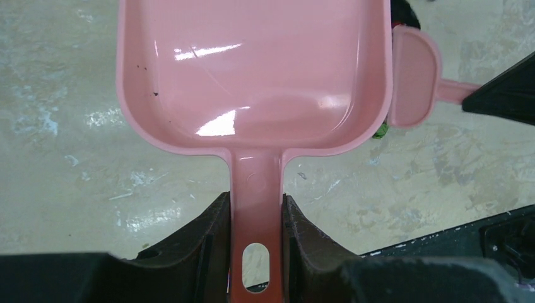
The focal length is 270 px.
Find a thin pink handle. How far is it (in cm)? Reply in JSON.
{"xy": [453, 91], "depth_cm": 26.7}
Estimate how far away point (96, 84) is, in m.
0.298
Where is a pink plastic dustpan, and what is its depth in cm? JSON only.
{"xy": [255, 78], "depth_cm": 15.9}
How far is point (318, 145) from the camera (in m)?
0.152
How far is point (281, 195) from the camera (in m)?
0.133
